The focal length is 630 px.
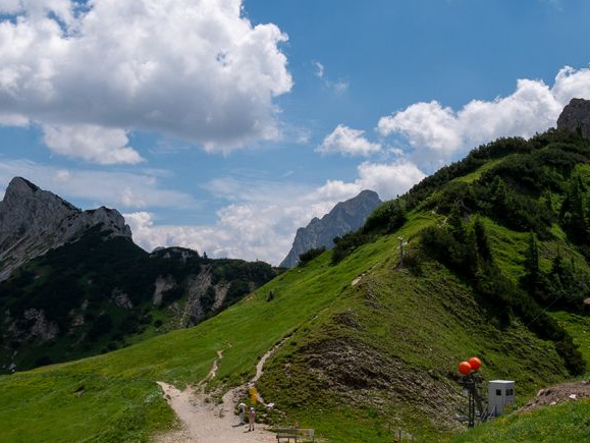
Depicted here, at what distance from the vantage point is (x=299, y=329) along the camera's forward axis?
5529 cm

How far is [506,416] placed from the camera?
30.2 metres

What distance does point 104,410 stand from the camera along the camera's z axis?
163ft

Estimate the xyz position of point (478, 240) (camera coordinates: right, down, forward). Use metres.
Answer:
(20.71, 2.34, 71.91)

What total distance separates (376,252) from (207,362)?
2586 centimetres

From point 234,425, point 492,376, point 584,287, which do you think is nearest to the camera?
point 234,425

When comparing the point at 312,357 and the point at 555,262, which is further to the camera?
the point at 555,262

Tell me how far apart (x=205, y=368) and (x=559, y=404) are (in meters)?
38.1

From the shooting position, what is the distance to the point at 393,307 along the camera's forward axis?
54.9 m

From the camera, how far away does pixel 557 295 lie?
68453 mm

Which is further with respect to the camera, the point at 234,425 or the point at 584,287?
the point at 584,287

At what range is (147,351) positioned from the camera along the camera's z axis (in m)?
75.4

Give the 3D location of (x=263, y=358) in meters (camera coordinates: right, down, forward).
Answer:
(-2.70, 11.67, 52.44)

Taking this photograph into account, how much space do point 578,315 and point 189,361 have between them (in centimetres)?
4207

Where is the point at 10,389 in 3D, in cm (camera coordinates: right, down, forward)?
(-3172, 1885, 6826)

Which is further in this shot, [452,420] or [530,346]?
[530,346]

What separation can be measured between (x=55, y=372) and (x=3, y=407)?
16795mm

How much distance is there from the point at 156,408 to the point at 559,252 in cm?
5417

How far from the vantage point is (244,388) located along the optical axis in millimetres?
47886

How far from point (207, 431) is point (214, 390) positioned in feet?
34.0

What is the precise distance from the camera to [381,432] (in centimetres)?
3918

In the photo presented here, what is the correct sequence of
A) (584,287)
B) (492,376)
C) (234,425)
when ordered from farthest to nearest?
(584,287) → (492,376) → (234,425)

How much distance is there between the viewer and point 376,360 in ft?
151
